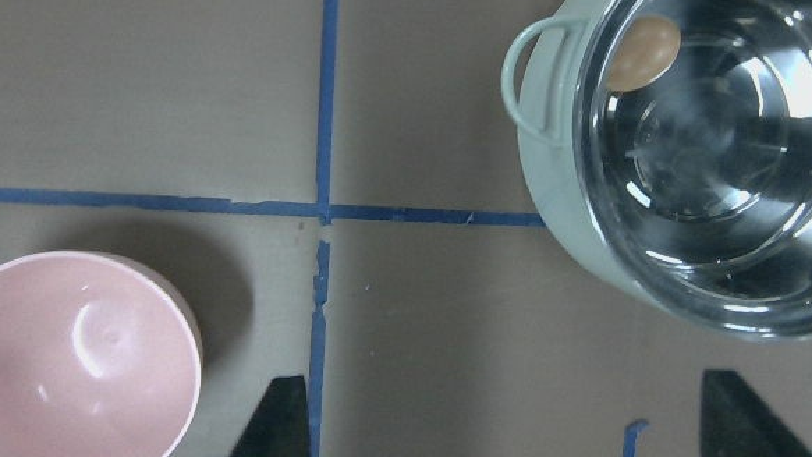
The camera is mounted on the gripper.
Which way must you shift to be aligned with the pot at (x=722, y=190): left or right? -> right
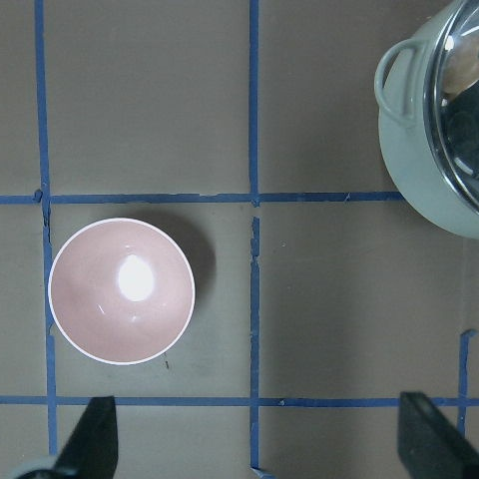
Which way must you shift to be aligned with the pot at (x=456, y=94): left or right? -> right
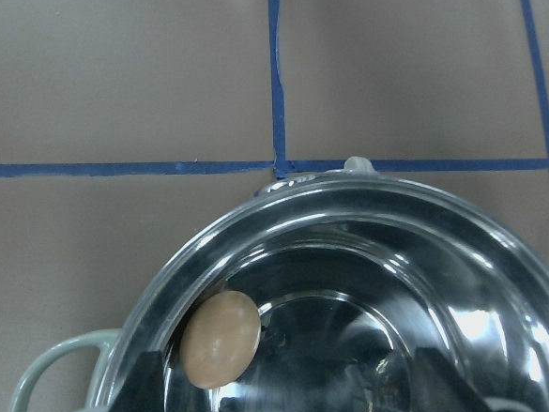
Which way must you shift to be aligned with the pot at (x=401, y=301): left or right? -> right
